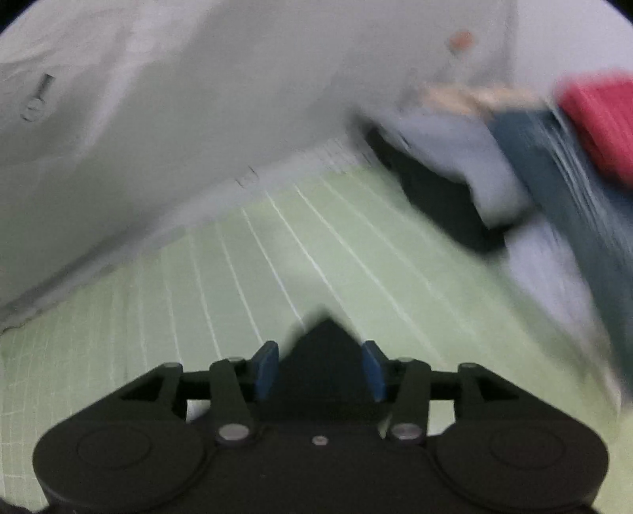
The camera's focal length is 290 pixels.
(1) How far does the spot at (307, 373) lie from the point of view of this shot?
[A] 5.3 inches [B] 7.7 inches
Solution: [B]
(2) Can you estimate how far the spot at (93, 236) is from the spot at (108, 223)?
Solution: 1.2 inches
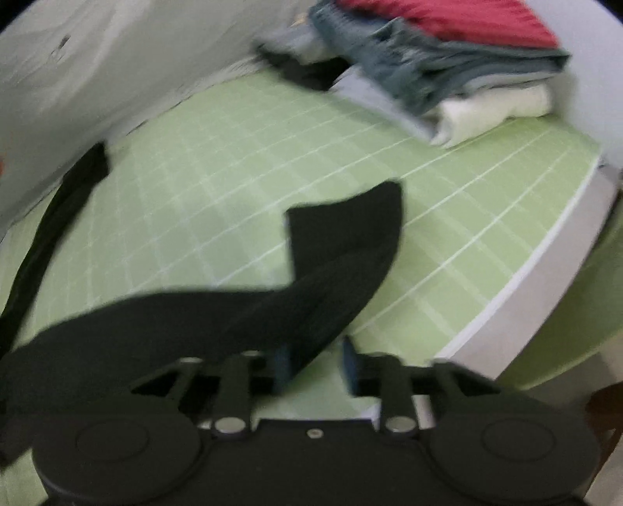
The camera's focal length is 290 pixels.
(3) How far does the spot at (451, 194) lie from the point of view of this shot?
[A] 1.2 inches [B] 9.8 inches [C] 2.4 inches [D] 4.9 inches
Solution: [B]
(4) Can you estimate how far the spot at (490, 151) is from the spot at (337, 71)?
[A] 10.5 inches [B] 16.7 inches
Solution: [A]
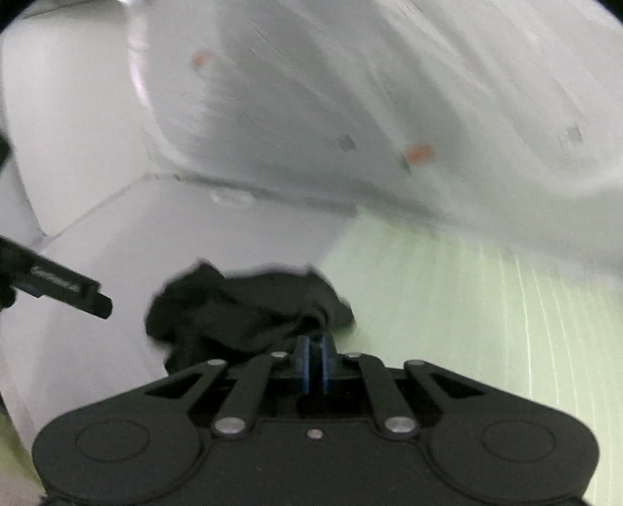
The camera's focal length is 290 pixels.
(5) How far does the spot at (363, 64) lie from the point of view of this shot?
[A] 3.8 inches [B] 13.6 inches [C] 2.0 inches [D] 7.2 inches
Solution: [B]
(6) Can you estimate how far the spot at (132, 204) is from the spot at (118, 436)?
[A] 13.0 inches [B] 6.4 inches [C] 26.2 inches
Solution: [C]
